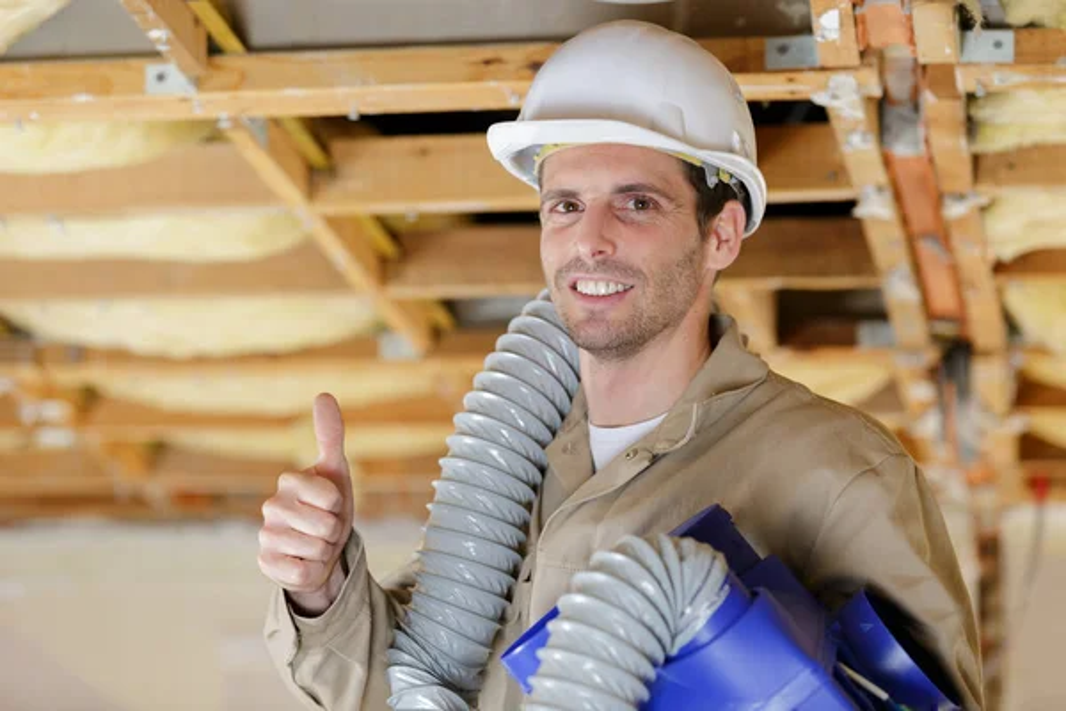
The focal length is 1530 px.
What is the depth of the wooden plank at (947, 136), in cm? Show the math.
Edges: (939, 64), (954, 192)
Real size ~ 23.4 cm
Apparent size = sqrt((954 - 939)**2 + (192 - 64)**2) = 129 px
Distance from the camera = focal length * real size / apparent size = 1530 * 23.4 / 129 = 277.5 cm
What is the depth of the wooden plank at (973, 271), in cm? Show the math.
Edges: (965, 213), (992, 353)
Real size ~ 33.2 cm
Apparent size = sqrt((992 - 965)**2 + (353 - 213)**2) = 143 px
Distance from the camera = focal length * real size / apparent size = 1530 * 33.2 / 143 = 355.2 cm
